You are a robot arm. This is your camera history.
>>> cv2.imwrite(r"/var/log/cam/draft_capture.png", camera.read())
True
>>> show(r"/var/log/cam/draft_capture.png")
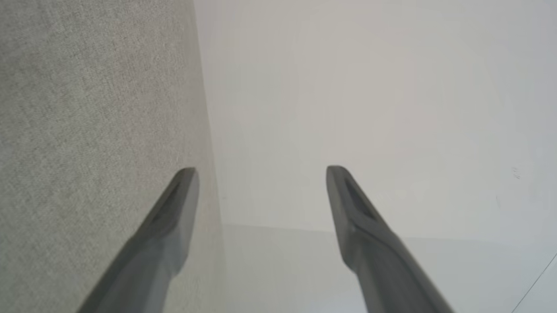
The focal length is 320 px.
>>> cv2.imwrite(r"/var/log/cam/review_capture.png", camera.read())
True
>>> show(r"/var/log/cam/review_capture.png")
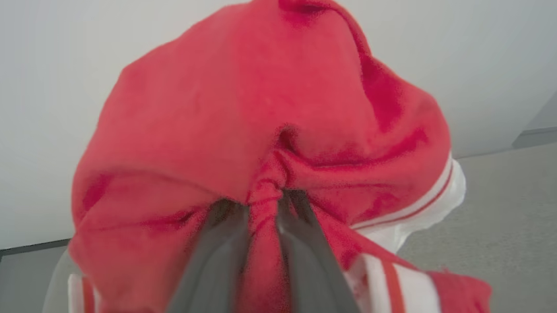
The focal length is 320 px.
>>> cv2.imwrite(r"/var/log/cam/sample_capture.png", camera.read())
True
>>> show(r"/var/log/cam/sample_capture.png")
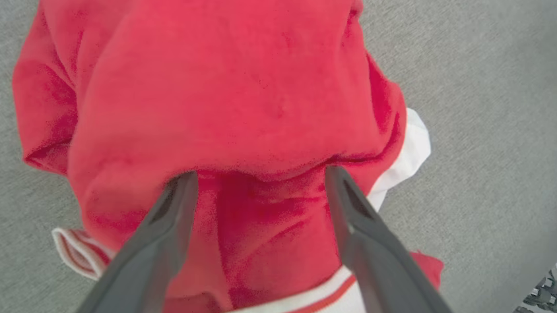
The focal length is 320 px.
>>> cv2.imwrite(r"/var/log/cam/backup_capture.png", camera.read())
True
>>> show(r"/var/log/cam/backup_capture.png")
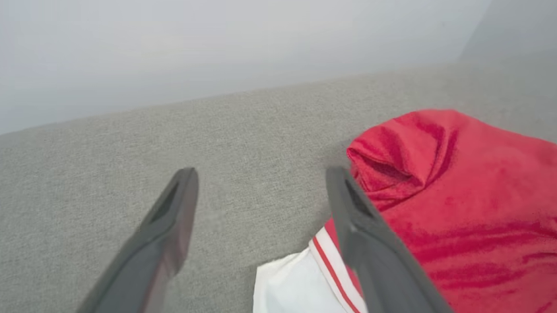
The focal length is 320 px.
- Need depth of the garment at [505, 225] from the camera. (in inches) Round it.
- 10 inches
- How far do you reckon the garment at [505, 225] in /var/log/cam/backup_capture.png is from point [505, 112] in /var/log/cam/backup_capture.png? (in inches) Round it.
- 9 inches
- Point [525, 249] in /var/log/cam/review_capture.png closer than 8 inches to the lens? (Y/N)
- N
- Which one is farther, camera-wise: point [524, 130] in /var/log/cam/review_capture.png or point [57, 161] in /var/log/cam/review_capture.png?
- Point [524, 130] in /var/log/cam/review_capture.png
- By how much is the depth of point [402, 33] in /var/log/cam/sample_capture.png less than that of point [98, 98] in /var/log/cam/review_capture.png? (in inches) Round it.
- 11 inches
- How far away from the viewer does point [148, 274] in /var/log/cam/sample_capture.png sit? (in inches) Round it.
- 3 inches
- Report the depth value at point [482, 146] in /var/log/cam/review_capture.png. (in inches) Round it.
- 30 inches
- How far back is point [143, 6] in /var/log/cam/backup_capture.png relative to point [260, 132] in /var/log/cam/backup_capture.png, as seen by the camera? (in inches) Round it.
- 3 inches
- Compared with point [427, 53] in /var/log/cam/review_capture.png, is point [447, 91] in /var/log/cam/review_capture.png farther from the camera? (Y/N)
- Y
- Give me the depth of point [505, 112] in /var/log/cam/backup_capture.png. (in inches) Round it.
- 16 inches
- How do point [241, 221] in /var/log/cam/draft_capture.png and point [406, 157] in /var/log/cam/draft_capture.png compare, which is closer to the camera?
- Point [406, 157] in /var/log/cam/draft_capture.png
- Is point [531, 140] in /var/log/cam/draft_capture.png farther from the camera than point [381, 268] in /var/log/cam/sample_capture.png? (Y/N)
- Y
